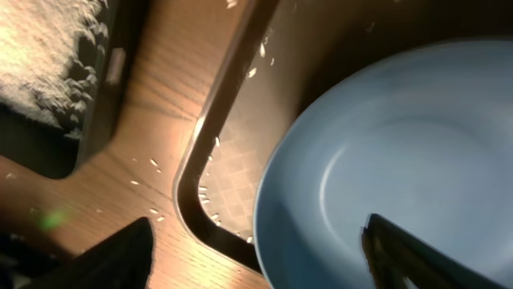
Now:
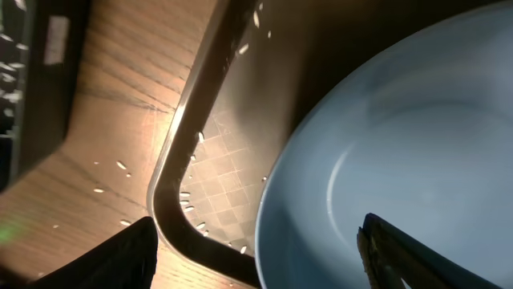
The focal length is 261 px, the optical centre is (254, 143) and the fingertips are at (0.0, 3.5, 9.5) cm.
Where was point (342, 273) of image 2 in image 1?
[336, 267]
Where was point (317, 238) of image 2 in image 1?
[312, 234]
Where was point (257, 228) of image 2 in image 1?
[254, 223]
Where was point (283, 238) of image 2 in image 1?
[281, 233]
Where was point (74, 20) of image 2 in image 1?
[127, 51]
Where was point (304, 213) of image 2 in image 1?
[299, 208]
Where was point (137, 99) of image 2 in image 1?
[169, 109]
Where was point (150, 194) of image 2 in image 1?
[174, 186]
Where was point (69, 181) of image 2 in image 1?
[112, 174]
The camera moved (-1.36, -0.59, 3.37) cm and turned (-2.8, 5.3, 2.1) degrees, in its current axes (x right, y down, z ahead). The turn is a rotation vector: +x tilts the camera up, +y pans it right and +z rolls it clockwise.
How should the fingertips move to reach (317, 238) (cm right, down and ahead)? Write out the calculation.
Same point in image 1: (312, 234)
Lens distortion: small
Without the rotation = (312, 234) rotated by (2.8, -5.3, -2.1) degrees = (289, 217)
Shift in x = 289 - 317 = -28 px
Pixels from centre = 289 - 254 = 35 px
Depth = (focal length · move right - pixels from centre · move ahead) / shift = (261 · (-1.36) - 35 · 3.37) / (-28) = (-354.96 - 117.95) / (-28) = -472.91 / (-28) = 16.9 cm
Right of the camera = (x - centre x) · depth / focal length = (317 - 254) · 16.9 / 261 = 4.1 cm
Down from the camera = (y - centre y) · depth / focal length = (238 - 143) · 16.9 / 261 = 6.2 cm
Offset = (right, down, depth) - fingertips = (4.1, 6.2, 16.9) - (0.0, 3.5, 9.5) = (4.1, 2.7, 7.4) cm
Between the fingers? no
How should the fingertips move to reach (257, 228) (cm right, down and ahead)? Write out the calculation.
Same point in image 1: (254, 223)
Lens distortion: small
Without the rotation = (254, 223) rotated by (2.8, -5.3, -2.1) degrees = (233, 210)
Shift in x = 233 - 257 = -24 px
Pixels from centre = 233 - 254 = -21 px
Depth = (focal length · move right - pixels from centre · move ahead) / shift = (261 · (-1.36) - (-21) · 3.37) / (-24) = (-354.96 - (-70.77)) / (-24) = -284.19 / (-24) = 11.8 cm
Right of the camera = (x - centre x) · depth / focal length = (257 - 254) · 11.8 / 261 = 0.1 cm
Down from the camera = (y - centre y) · depth / focal length = (228 - 143) · 11.8 / 261 = 3.8 cm
Offset = (right, down, depth) - fingertips = (0.1, 3.8, 11.8) - (0.0, 3.5, 9.5) = (0.1, 0.3, 2.3) cm
Between the fingers? no
